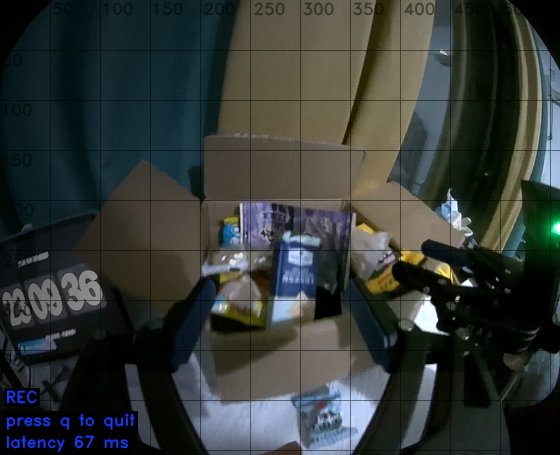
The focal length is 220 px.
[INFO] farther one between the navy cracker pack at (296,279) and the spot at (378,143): spot at (378,143)
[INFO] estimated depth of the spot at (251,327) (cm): 20.1
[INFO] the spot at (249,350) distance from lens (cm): 15.1
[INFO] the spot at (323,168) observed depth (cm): 34.4
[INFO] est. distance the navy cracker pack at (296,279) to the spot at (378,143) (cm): 27.8
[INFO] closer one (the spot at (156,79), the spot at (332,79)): spot at (156,79)
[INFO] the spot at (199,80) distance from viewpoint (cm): 24.6
